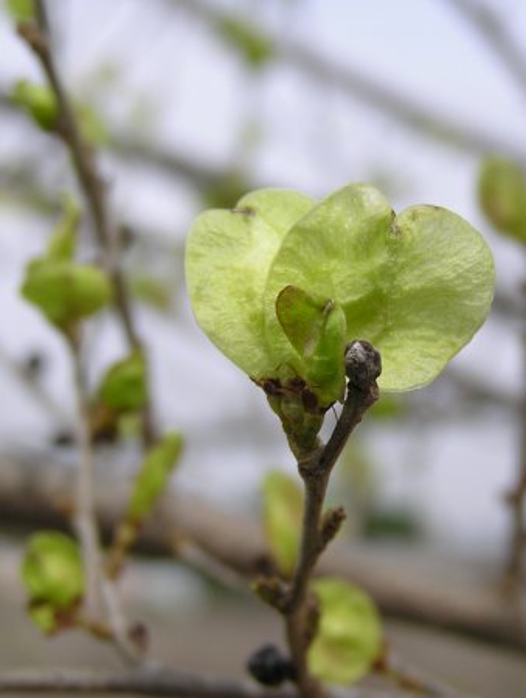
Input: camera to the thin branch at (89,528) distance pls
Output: About 19 centimeters
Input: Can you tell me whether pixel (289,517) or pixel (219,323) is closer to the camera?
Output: Pixel (219,323)
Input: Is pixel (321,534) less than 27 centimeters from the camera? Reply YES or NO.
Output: YES
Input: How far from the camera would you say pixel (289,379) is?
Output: About 13 centimeters
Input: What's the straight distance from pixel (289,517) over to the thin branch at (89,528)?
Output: About 3 centimeters
